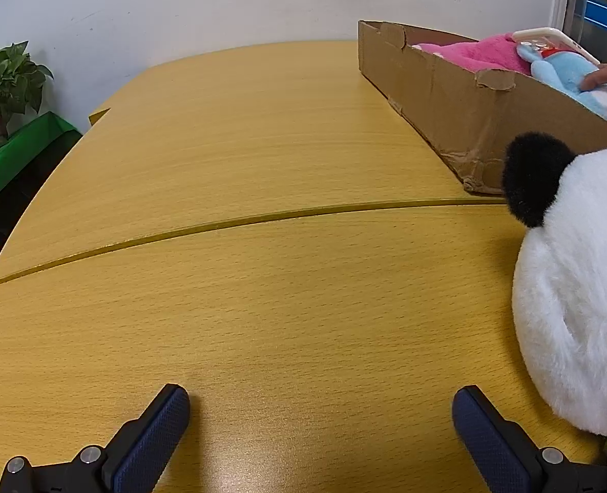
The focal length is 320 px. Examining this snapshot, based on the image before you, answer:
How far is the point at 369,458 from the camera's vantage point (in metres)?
0.091

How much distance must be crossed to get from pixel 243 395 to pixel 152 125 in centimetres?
31.8

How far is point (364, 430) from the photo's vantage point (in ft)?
0.324

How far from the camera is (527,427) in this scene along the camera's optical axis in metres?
0.089

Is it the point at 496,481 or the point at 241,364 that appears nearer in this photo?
the point at 496,481

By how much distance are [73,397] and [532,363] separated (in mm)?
202

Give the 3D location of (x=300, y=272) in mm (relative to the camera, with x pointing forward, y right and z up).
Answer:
(153, -2, -13)

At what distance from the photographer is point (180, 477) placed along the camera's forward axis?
0.086 meters

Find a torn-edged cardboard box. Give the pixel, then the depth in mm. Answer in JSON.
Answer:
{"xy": [449, 111], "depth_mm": 205}

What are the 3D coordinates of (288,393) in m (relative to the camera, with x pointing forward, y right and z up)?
(0.111, -0.006, -0.056)

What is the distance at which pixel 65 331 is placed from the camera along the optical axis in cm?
13.2

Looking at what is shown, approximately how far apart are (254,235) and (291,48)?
1.922 ft

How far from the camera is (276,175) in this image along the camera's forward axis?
21.5 cm

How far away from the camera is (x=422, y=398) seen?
0.347ft

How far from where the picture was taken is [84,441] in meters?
0.092

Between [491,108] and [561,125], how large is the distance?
0.050m

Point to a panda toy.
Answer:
(593, 291)

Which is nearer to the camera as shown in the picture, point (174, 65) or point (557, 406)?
point (557, 406)

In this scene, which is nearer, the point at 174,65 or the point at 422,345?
the point at 422,345
